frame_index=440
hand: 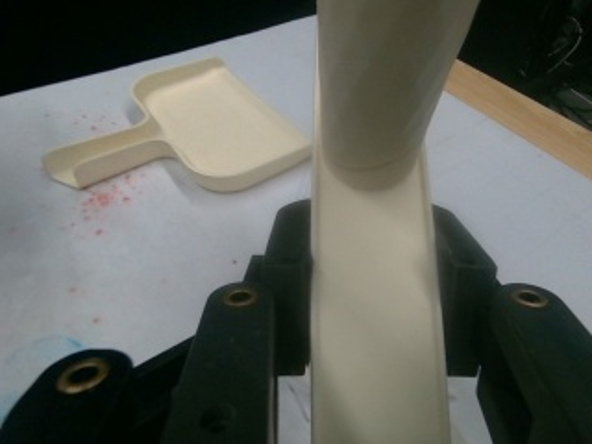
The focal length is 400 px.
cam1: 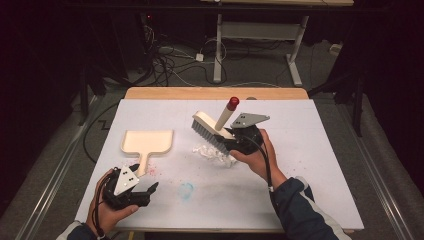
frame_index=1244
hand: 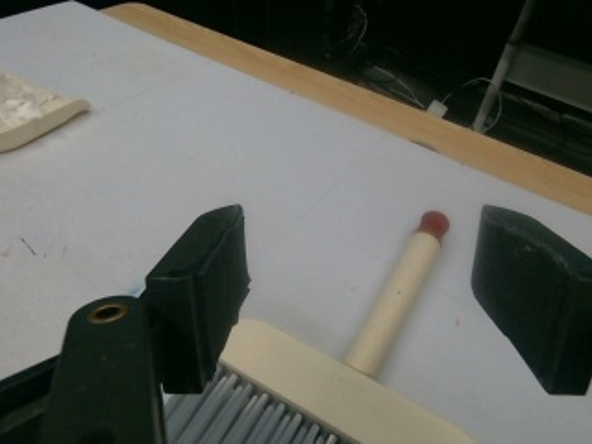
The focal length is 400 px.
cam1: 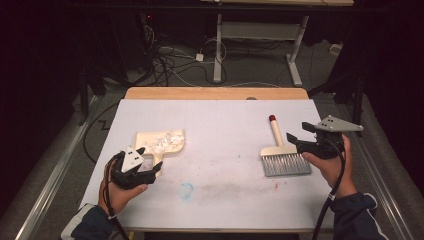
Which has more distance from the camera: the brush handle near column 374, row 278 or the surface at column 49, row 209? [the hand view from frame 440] Probably the surface at column 49, row 209.
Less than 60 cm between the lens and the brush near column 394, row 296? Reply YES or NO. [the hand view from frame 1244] YES
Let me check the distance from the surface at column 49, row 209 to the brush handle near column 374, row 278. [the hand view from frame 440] About 28.7 cm, straight-line.
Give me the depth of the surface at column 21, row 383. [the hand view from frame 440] It's roughly 21.6 cm from the lens.
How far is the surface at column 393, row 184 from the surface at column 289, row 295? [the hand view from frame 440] roughly 3.7 cm
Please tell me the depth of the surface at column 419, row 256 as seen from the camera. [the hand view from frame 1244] It's roughly 27.0 cm from the lens.
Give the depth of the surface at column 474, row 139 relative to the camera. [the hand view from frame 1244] 43.1 cm or so.
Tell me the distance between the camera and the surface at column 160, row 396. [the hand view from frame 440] 6.7 cm, roughly.
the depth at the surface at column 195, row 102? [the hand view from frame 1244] About 42.3 cm.
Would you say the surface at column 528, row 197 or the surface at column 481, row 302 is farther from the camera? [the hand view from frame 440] That would be the surface at column 528, row 197.
